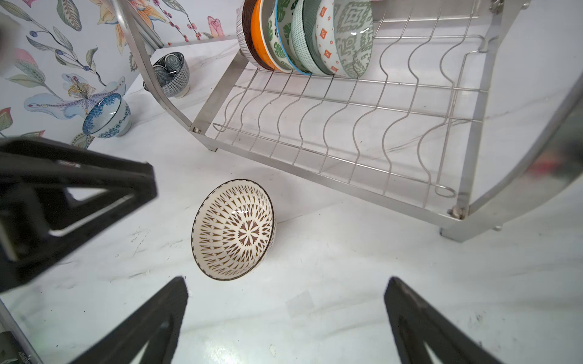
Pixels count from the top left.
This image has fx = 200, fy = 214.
<question>From the middle of the image, which direction, right or left, should a sideways sweep go so that it meets the rack located at (379, 135) on its way to the border?</question>
<answer>right</answer>
<question>Starting from the centre of the picture, which direction leads away from the rack located at (379, 135), left or right?</question>
<answer>left</answer>
